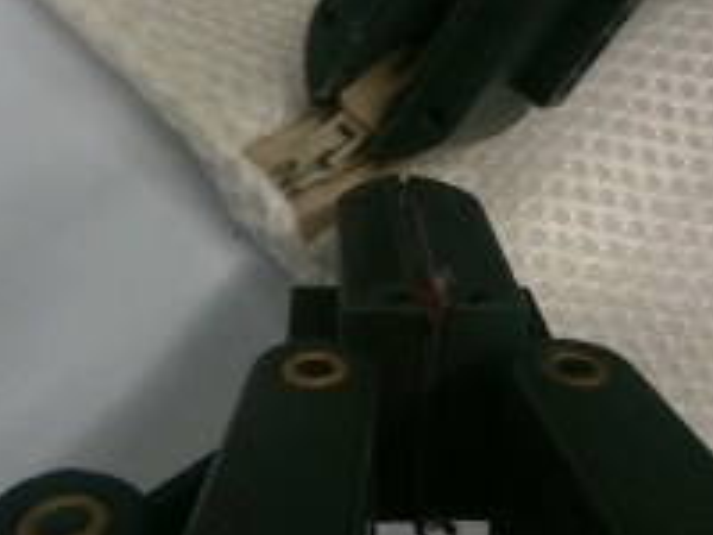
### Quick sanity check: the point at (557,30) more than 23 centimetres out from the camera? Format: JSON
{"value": false}

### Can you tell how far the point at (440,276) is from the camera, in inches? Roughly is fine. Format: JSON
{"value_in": 3}

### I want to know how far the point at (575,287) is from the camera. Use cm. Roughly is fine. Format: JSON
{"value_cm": 11}

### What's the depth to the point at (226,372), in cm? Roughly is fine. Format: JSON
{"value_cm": 11}

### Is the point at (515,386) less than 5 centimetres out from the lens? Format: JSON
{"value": false}

